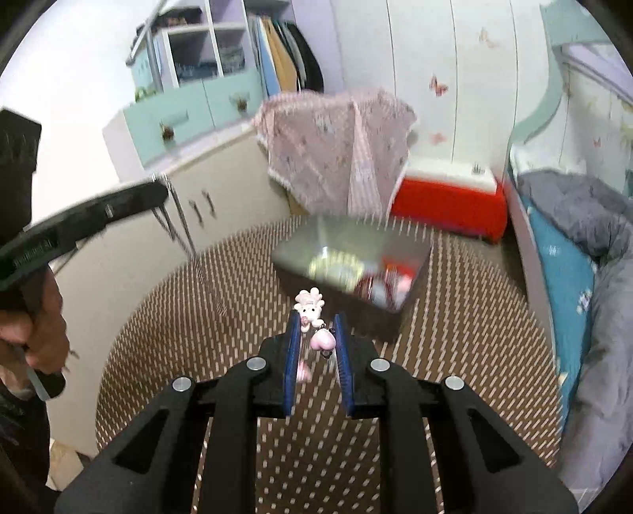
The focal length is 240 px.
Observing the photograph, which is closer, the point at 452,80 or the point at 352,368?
the point at 352,368

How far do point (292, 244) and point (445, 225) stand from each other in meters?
1.311

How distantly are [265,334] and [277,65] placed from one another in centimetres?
128.3

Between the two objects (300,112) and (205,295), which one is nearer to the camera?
(205,295)

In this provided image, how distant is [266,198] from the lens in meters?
1.154

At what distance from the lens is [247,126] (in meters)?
0.973

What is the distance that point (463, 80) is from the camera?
94.3 cm

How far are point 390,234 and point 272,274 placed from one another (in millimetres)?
161

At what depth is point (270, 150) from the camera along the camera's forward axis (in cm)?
103.8

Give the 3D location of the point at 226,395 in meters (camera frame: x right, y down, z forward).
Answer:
(-0.026, 0.041, 0.061)

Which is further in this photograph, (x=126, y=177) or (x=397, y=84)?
(x=397, y=84)

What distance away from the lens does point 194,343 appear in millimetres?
251

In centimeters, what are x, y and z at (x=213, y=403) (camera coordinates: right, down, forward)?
(-3.2, 4.6, 6.3)

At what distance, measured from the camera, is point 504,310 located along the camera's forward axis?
0.707ft

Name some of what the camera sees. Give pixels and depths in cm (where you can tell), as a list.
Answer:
- grey rectangular metal tin (411, 253): 25.0 cm
- pink charm bracelet (314, 322)

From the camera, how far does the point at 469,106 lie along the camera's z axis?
1.036 meters

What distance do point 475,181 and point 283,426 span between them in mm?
1406

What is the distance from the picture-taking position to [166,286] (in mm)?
333
